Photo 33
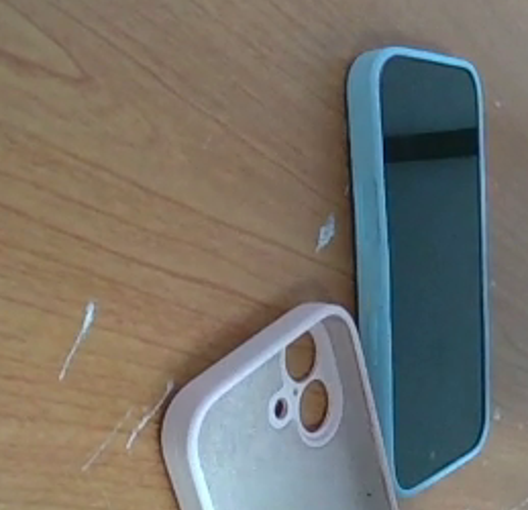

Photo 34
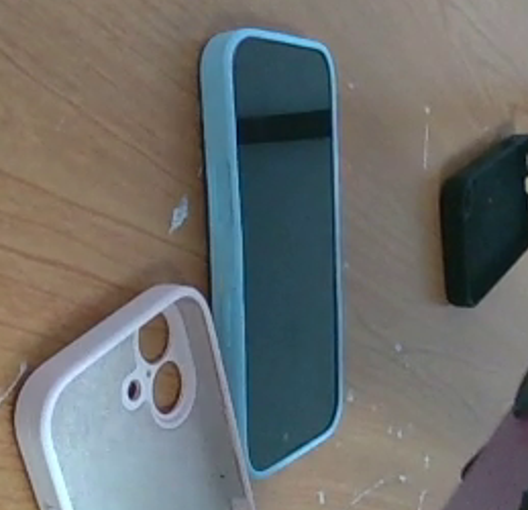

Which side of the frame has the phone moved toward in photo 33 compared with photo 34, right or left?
right

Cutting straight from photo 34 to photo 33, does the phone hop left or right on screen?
right

